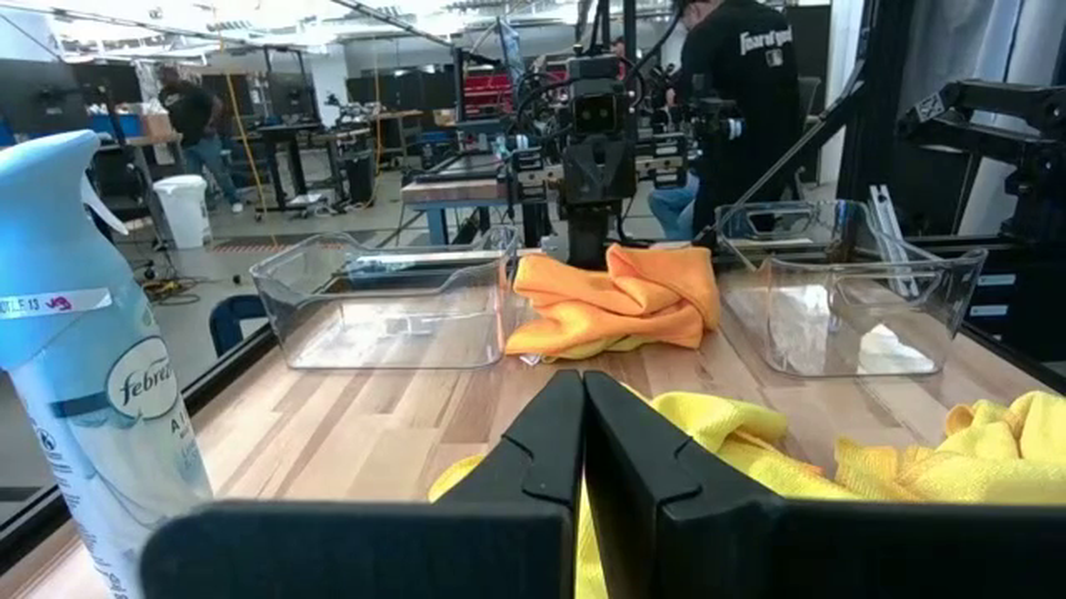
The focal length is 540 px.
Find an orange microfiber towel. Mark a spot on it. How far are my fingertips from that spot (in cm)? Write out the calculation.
Where the fingertips would meet: pixel (586, 398), depth: about 11.0 cm
Orange microfiber towel: pixel (627, 306), depth: about 52.6 cm
Ahead = object depth - fingertip depth = 52.6 - 11.0 = 41.6 cm
Right of the fingertips: about 7.8 cm
Down from the fingertips: about -1.7 cm
Straight-line distance = sqrt(ahead^2 + right^2 + down^2) = sqrt(41.6^2 + 7.8^2 + (-1.7)^2) = 42.4 cm
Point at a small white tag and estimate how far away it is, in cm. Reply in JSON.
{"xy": [54, 300], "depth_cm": 22.8}
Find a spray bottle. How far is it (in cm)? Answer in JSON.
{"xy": [84, 348], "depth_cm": 23.7}
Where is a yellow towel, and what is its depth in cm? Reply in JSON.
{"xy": [996, 465], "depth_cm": 27.0}
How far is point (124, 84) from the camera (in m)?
3.608
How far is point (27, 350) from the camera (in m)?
0.229
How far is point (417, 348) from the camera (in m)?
0.548
